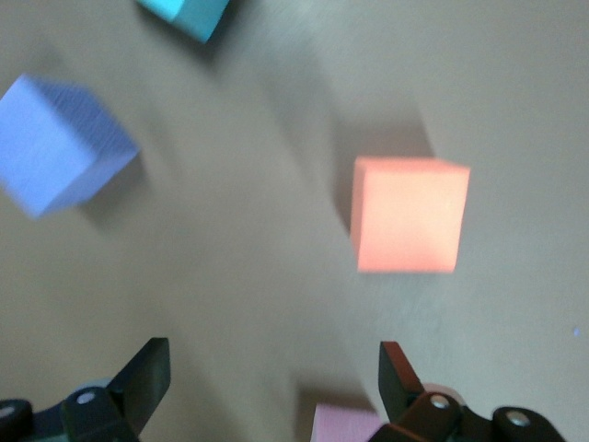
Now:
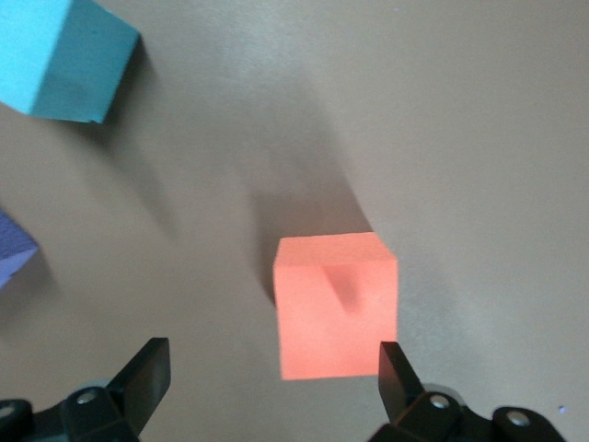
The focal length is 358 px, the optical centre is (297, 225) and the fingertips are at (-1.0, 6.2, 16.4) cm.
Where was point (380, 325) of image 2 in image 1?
[448, 227]
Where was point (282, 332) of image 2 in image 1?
[363, 227]
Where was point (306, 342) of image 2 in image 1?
[382, 238]
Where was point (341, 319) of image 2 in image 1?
[416, 219]
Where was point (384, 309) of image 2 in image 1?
[452, 214]
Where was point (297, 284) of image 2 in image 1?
[381, 186]
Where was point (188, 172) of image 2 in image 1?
[279, 94]
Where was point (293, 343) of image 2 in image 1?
[371, 238]
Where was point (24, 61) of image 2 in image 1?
out of view
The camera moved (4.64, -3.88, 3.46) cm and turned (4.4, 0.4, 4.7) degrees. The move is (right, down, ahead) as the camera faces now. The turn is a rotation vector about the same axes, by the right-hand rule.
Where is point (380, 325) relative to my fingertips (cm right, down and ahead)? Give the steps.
Same point in image 1: (448, 227)
Lens distortion: small
Corrected for the turn = (448, 227) rotated by (-4.4, -0.4, -4.7) degrees = (446, 242)
Parallax in y = 242 - 325 = -83 px
Pixels from centre = 242 - 225 = 17 px
Depth = (focal length * move down - pixels from centre * move ahead) / parallax = (358 * (-3.88) - 17 * 3.46) / (-83) = (-1389.04 - 58.82) / (-83) = -1447.86 / (-83) = 17.4 cm
Right of the camera = (x - centre x) * depth / focal length = (380 - 297) * 17.4 / 358 = 4.0 cm
Down from the camera = (y - centre y) * depth / focal length = (325 - 225) * 17.4 / 358 = 4.9 cm
Offset = (right, down, depth) - fingertips = (4.0, 4.9, 17.4) - (-1.0, 6.2, 16.4) = (5.0, -1.3, 1.0) cm
Would the fingertips close on that exact spot? no
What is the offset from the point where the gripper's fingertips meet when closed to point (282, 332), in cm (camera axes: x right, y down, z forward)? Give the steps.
Same point in image 1: (363, 227)
Lens distortion: small
Corrected for the turn = (363, 227) rotated by (-4.4, -0.4, -4.7) degrees = (362, 249)
Parallax in y = 249 - 332 = -83 px
Pixels from centre = 249 - 225 = 24 px
Depth = (focal length * move down - pixels from centre * move ahead) / parallax = (358 * (-3.88) - 24 * 3.46) / (-83) = (-1389.04 - 83.04) / (-83) = -1472.08 / (-83) = 17.7 cm
Right of the camera = (x - centre x) * depth / focal length = (282 - 297) * 17.7 / 358 = -0.7 cm
Down from the camera = (y - centre y) * depth / focal length = (332 - 225) * 17.7 / 358 = 5.3 cm
Offset = (right, down, depth) - fingertips = (-0.7, 5.3, 17.7) - (-1.0, 6.2, 16.4) = (0.3, -0.9, 1.3) cm
Would the fingertips close on that exact spot? maybe
